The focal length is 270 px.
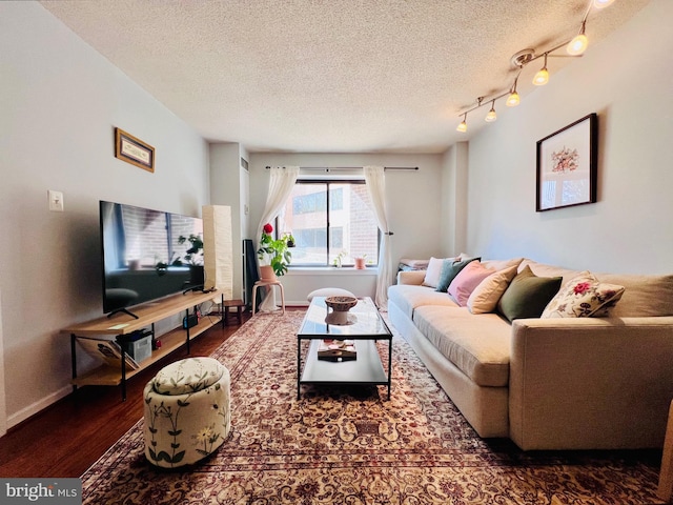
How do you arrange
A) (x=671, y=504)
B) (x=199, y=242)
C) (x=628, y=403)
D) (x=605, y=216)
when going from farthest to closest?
1. (x=199, y=242)
2. (x=605, y=216)
3. (x=628, y=403)
4. (x=671, y=504)

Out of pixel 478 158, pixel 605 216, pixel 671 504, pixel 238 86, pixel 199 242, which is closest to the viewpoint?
pixel 671 504

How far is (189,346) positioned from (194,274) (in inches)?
29.3

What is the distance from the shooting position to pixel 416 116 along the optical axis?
2955 millimetres

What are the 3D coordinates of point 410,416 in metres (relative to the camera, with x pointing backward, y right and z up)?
(-1.57, 0.44, -0.97)

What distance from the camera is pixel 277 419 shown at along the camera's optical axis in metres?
1.54

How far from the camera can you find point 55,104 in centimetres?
167

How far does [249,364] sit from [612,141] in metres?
3.11

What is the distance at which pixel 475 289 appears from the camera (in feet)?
7.15

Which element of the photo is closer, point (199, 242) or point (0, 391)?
point (0, 391)

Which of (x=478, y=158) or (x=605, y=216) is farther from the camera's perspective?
(x=478, y=158)

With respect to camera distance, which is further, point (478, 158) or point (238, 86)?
point (478, 158)

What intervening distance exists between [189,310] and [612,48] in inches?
172

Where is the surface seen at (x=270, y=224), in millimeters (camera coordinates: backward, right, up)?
(-4312, -1068, 453)

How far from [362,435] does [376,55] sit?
248cm

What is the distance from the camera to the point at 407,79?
2254 mm

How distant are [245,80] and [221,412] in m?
2.47

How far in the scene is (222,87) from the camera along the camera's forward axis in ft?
7.86

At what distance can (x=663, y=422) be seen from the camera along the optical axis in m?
1.25

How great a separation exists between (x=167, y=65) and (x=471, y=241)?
3834 mm

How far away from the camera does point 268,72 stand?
216cm

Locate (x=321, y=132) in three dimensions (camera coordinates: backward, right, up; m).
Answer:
(-3.38, -0.19, 1.53)

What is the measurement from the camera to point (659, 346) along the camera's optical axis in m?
1.22
